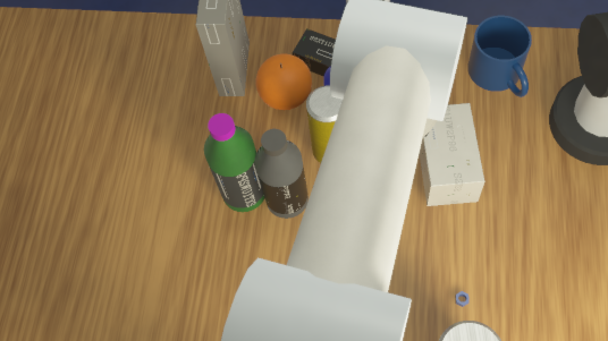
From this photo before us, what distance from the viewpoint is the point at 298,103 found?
106.4 cm

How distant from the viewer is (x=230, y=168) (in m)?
0.91

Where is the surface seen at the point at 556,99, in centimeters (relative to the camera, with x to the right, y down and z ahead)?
(34.8, -9.9, 103.7)

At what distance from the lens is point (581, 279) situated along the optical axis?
96.0 cm

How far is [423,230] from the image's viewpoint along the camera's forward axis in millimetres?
1003

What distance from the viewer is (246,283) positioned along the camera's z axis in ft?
1.21

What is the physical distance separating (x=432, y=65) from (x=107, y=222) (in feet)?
2.18

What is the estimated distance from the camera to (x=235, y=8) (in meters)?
1.03

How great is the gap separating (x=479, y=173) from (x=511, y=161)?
0.10 m

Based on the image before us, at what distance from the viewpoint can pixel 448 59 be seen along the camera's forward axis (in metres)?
0.50

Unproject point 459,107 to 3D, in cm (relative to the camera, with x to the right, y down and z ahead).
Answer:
(20.8, -8.5, 100.5)

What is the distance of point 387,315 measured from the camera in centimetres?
36.0

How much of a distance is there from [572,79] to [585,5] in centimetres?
94.7
